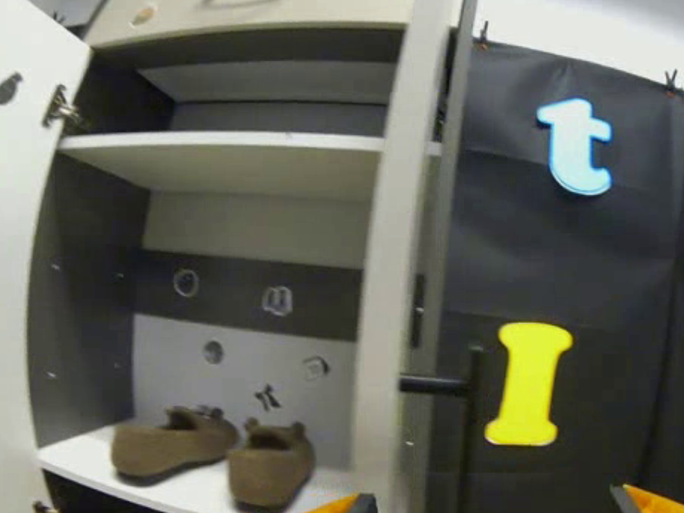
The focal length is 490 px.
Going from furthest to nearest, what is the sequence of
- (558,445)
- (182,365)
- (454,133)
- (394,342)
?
(558,445) > (182,365) > (454,133) > (394,342)

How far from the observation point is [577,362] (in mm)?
949

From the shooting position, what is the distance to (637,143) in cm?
96.9

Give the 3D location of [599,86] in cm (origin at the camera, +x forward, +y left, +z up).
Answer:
(101.3, -62.3, 51.3)

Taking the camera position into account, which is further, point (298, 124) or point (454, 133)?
point (298, 124)

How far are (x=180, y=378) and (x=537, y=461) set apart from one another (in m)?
0.810

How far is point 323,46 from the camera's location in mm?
564

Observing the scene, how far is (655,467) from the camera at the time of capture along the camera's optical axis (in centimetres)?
82.9

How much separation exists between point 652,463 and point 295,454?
34.05 inches

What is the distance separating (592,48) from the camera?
1.066 m

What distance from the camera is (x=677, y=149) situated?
951 mm

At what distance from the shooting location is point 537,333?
982 millimetres

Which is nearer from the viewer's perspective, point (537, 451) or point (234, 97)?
point (234, 97)

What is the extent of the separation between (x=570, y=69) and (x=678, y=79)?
1.166 feet

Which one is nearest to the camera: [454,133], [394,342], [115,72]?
[394,342]

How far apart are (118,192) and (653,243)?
1.125 m

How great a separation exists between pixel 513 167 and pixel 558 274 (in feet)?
0.988

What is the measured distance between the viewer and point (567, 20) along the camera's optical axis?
1.099 m

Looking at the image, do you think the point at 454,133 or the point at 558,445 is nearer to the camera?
the point at 454,133

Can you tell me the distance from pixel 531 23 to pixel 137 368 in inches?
52.72

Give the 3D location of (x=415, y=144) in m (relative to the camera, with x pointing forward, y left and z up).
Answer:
(0.178, -0.027, 0.049)

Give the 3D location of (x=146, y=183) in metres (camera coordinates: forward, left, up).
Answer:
(0.763, 0.346, 0.141)

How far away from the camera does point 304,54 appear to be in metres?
0.595
